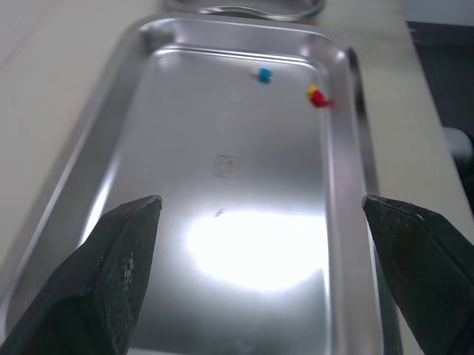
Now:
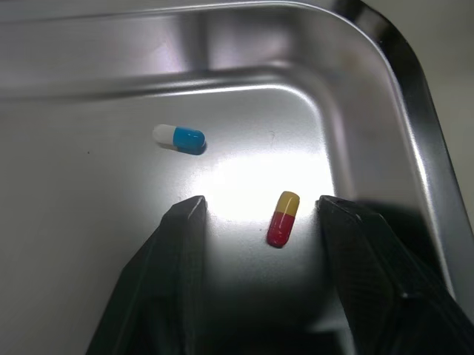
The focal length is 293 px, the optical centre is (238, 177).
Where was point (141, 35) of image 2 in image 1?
[241, 24]
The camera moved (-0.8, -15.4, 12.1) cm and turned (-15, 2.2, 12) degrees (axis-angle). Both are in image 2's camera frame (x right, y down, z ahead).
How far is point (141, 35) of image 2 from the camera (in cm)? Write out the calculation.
Match in image 1: (241, 24)
Lens distortion: small
Without the rotation = (241, 24) rotated by (15, -2.2, -12) degrees = (182, -87)
Shift in y = -87 - 35 = -122 px
Pixels from centre = -87 - 177 = -264 px
Depth = (focal length · move down - pixels from centre · move ahead) / shift = (293 · (-15.4) - (-264) · 12.1) / (-122) = (-4512.2 - (-3194.4)) / (-122) = -1317.8 / (-122) = 10.8 cm
